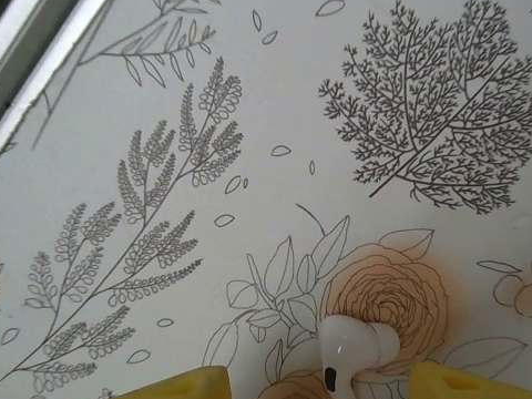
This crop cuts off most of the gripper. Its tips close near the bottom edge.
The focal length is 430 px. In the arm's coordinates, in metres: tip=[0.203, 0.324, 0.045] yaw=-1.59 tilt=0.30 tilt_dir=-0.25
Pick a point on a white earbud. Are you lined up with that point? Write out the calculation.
White earbud: pixel (354, 356)
Going straight down, the gripper lands at: (312, 338)
Offset right in the picture ≈ 0.010 m
Offset up in the picture ≈ -0.002 m
Picture right, in the arm's axes = (cos(yaw), sin(yaw)) = (cos(-1.59), sin(-1.59)) = (-0.019, -1.000)
Picture up, in the arm's axes = (-sin(yaw), cos(yaw)) = (1.000, -0.019)
Move = offset right · picture right + offset up · picture up = 0.010 · (-0.019, -1.000) + (-0.002) · (1.000, -0.019) = (-0.002, -0.010) m
Goal = tip + move = (0.203, 0.324) + (-0.002, -0.010) = (0.201, 0.314) m
Length of the move = √((-0.002)² + (-0.010)²) = 0.010 m
Lined up (within 0.02 m)? 0.010 < 0.02, so yes
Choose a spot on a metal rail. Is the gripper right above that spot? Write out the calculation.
Metal rail: pixel (12, 54)
Going straight down, the gripper lands at: (312, 338)
Offset right in the picture ≈ -0.078 m
Offset up in the picture ≈ 0.078 m
Picture right, in the arm's axes = (cos(yaw), sin(yaw)) = (cos(-1.59), sin(-1.59)) = (-0.019, -1.000)
Picture up, in the arm's axes = (-sin(yaw), cos(yaw)) = (1.000, -0.019)
Move = offset right · picture right + offset up · picture up = -0.078 · (-0.019, -1.000) + 0.078 · (1.000, -0.019) = (0.079, 0.077) m
Goal = tip + move = (0.203, 0.324) + (0.079, 0.077) = (0.282, 0.401) m
Length of the move = √(0.079² + 0.077²) = 0.110 m
Lined up (within 0.02 m)? 0.110 ≥ 0.02, so no
